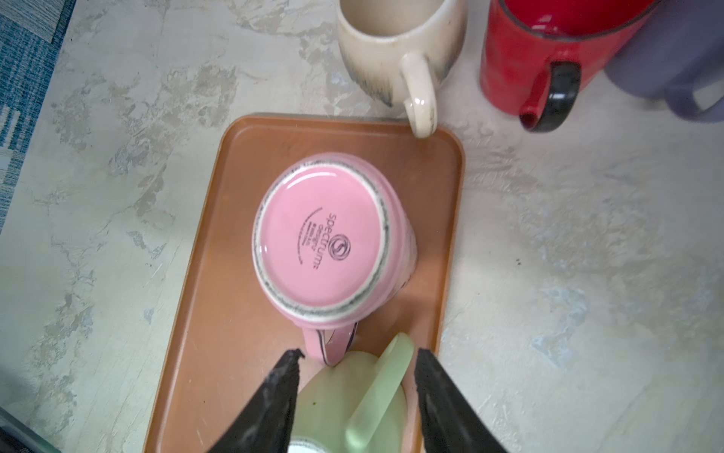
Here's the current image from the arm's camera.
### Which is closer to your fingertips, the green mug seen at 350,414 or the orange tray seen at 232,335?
green mug

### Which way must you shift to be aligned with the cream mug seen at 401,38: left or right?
right

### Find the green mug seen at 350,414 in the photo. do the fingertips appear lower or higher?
higher

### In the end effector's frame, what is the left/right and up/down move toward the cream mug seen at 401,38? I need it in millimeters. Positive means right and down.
31, -113

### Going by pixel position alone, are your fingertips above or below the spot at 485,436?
above

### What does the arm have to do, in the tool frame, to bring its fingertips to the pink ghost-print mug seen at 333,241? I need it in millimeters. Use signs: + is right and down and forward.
-11, -22, 49

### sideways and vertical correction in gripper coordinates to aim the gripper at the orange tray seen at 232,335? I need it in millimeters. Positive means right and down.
-128, 129

